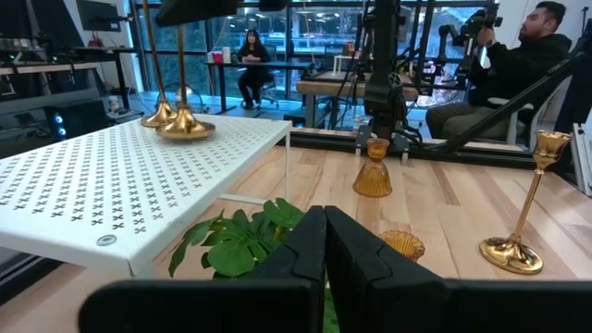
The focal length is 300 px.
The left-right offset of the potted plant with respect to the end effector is five centimetres to the left.
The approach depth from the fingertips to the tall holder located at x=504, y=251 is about twenty-two centimetres.
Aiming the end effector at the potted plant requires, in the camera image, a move down.
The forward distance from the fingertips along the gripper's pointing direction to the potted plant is eight centimetres.
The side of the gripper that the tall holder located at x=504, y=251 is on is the right.
